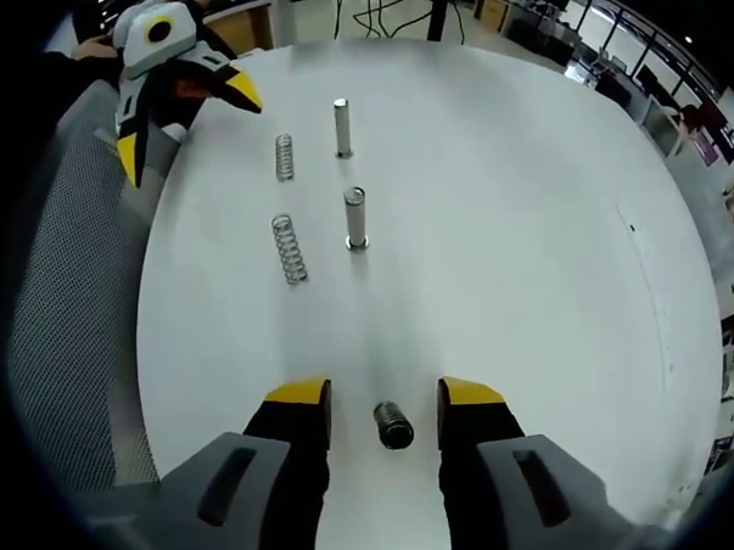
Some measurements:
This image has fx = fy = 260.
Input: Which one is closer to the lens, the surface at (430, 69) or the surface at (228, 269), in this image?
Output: the surface at (228, 269)
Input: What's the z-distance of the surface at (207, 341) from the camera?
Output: 16.1 centimeters
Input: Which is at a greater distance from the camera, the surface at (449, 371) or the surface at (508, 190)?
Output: the surface at (508, 190)
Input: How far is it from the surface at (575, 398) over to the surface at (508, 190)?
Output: 20.3 centimeters
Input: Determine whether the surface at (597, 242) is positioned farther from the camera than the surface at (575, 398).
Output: yep
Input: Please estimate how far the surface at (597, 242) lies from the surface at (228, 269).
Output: 36.2 centimeters
